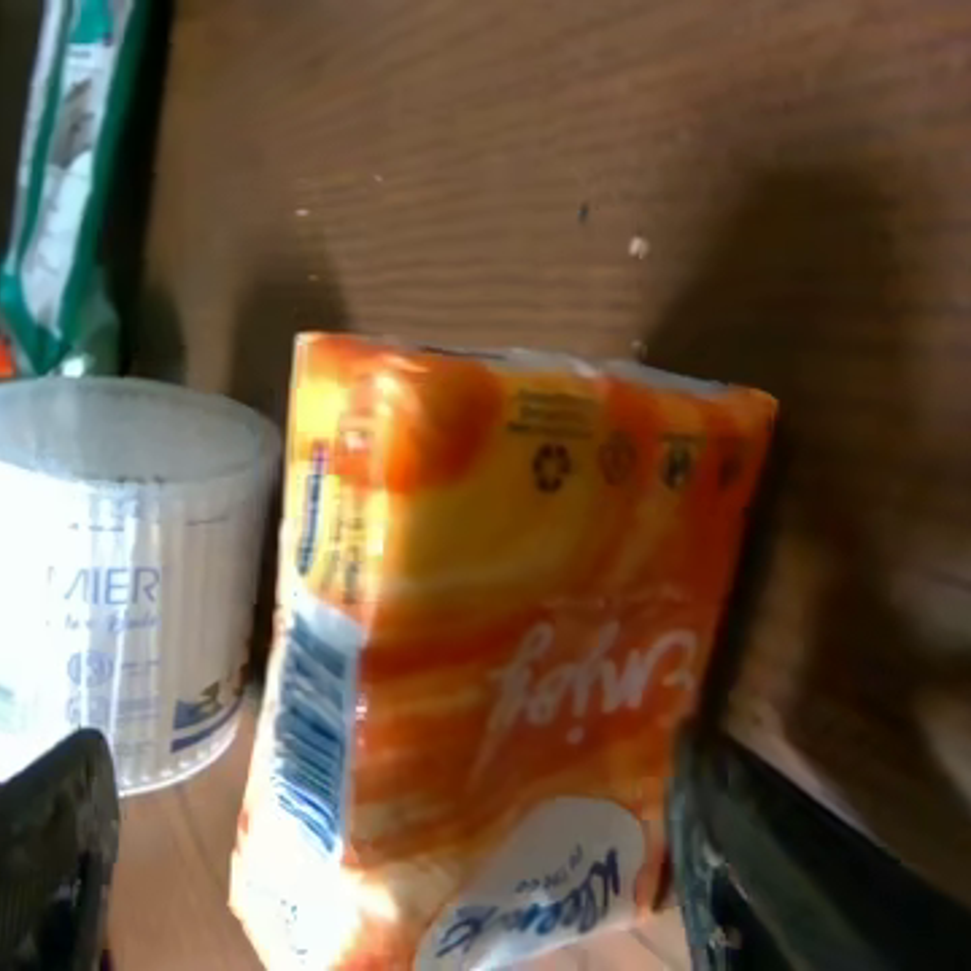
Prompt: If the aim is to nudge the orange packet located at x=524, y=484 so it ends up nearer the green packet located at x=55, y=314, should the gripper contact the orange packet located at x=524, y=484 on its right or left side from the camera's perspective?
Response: right

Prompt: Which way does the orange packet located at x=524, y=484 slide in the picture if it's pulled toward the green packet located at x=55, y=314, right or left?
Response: left

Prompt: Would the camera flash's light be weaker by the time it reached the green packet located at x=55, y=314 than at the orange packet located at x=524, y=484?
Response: yes

